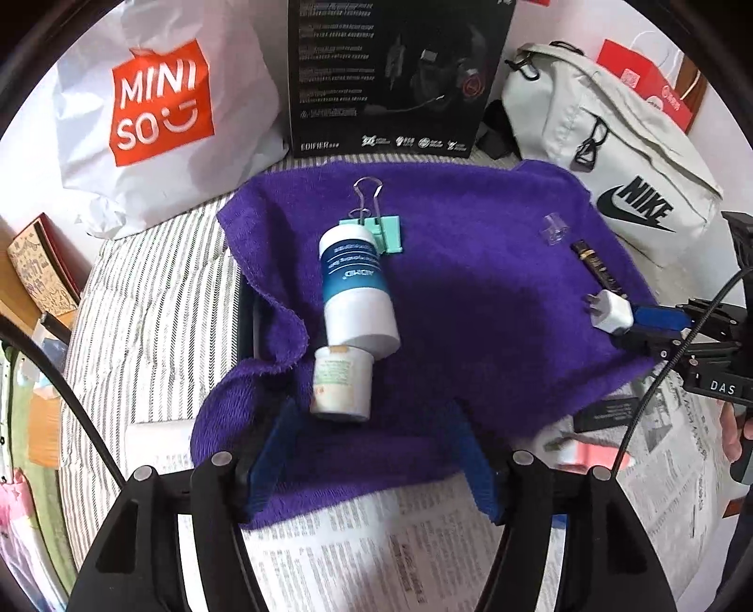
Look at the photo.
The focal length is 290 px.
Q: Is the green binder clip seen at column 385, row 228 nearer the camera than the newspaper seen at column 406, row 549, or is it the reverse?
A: the newspaper
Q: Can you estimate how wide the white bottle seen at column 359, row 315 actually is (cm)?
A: 3.3 cm
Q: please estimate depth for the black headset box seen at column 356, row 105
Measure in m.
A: 0.221 m
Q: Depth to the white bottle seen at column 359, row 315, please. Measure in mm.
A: 136 mm
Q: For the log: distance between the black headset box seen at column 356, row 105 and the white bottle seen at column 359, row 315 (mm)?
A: 228 mm
